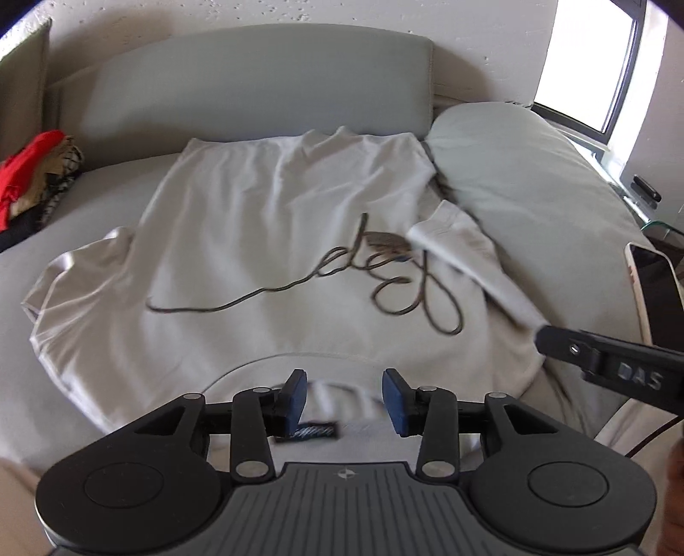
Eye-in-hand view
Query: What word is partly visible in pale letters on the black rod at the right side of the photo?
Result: The letters appear to read "RØDE" or something similar, partly blurred.
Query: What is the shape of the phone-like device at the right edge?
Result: Rectangular with rounded corners
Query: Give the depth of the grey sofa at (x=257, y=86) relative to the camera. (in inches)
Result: 19.4 inches.
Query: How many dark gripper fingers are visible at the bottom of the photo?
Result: There are two gripper fingers.
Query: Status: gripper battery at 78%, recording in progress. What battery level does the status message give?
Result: 78%
